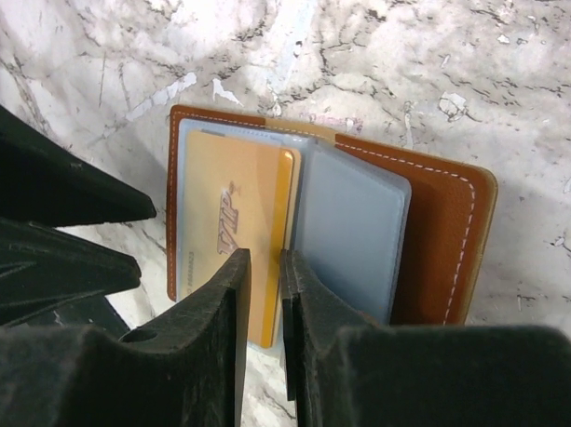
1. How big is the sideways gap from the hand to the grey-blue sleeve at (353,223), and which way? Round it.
0.03 m to the right to line up with the grey-blue sleeve at (353,223).
